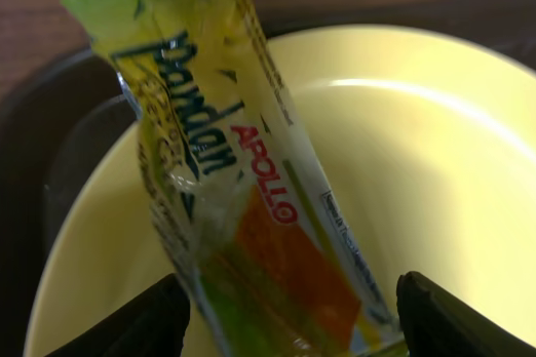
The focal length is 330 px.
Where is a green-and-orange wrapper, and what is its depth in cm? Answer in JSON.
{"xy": [275, 278], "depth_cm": 9.0}
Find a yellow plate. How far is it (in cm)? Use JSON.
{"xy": [467, 155], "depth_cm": 11.5}
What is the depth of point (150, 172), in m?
0.089
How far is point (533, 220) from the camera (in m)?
0.112
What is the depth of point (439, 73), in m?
0.109
